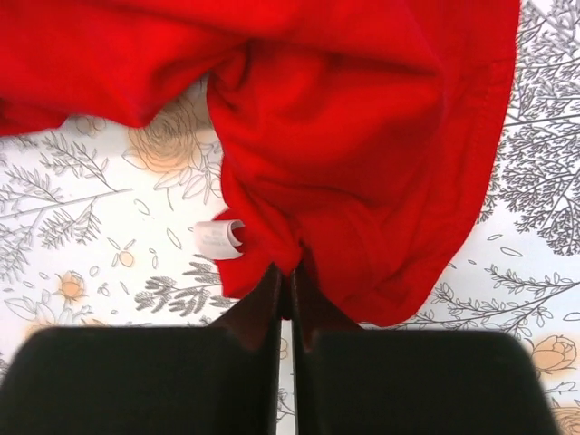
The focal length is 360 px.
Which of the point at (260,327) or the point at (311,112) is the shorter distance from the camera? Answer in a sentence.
When the point at (260,327) and the point at (311,112) are compared by distance to the camera, the closer is the point at (260,327).
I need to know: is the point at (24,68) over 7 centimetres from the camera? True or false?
True
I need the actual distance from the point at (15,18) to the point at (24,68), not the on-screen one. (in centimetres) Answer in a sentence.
Measured in 3D, the distance from the point at (15,18) to the point at (24,68) is 1.8 centimetres.
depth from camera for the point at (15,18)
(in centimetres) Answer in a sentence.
The point at (15,18) lies at roughly 14.3 centimetres from the camera.
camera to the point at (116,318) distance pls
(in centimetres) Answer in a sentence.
From the lens, the point at (116,318) is about 21.4 centimetres away.
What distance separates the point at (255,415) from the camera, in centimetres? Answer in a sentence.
The range from the camera to the point at (255,415) is 5.8 centimetres.
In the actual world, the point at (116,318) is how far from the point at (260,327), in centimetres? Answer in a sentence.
The point at (260,327) lies at a distance from the point at (116,318) of about 17.2 centimetres.
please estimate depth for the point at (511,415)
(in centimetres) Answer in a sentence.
Measured from the camera, the point at (511,415) is 2.9 centimetres away.
